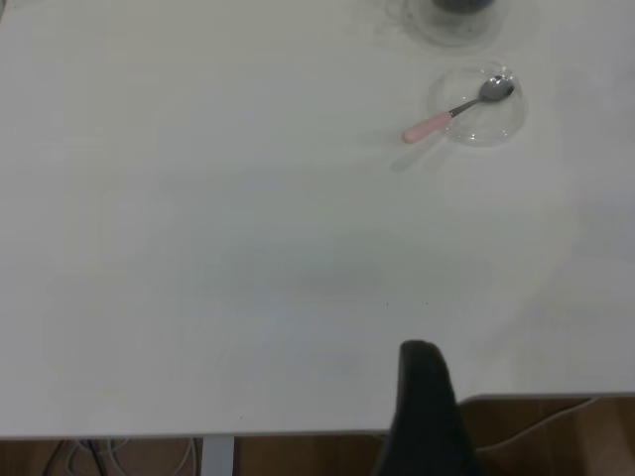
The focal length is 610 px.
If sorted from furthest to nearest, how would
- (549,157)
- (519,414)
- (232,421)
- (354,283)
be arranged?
(519,414) > (549,157) > (354,283) > (232,421)

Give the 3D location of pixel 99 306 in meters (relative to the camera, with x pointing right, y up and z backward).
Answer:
(-0.183, -0.051, -0.500)

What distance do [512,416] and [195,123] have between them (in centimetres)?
83.7

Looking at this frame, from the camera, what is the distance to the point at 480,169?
1.801ft

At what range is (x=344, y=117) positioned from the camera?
576 mm

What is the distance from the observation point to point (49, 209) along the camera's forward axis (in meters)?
0.539

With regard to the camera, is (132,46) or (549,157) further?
(132,46)

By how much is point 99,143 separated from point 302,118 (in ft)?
0.621

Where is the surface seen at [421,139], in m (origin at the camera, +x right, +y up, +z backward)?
(0.090, 0.099, -0.564)

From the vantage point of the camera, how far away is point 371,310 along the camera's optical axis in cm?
49.4

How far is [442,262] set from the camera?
1.678 feet

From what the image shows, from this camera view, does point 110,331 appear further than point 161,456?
No

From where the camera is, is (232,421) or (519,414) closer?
(232,421)

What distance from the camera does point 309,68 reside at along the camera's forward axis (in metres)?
0.602

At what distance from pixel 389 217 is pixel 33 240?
0.307 meters

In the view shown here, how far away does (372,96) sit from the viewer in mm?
586

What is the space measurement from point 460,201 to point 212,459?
755 millimetres

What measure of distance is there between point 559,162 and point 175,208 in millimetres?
345

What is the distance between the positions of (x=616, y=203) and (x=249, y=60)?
0.367 meters

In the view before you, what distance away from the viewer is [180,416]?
46.2 cm

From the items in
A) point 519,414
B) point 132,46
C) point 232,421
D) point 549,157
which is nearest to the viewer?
point 232,421

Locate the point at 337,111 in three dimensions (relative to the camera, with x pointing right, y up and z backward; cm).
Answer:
(1.3, 12.8, -57.9)

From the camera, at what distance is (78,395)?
1.542 ft
